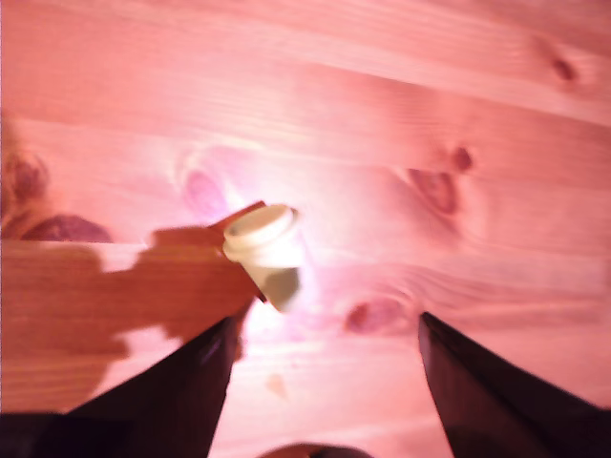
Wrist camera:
Along the camera's viewing axis, the wooden table at (382,114) is 9.2 in out.
Along the camera's viewing axis, the small pale capsule at (266,252) is 7.1 in out.
Along the camera's viewing axis, point (238,135) is 7.9 in out.
